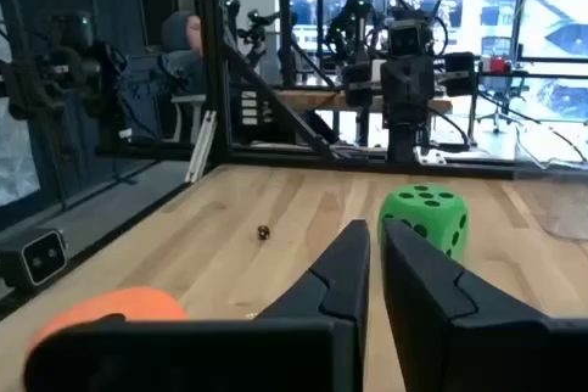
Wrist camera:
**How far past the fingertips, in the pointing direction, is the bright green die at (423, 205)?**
Something like 0.286 metres.

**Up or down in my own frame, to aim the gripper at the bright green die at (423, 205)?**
Move down.

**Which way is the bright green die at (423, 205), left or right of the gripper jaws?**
I'd say right.

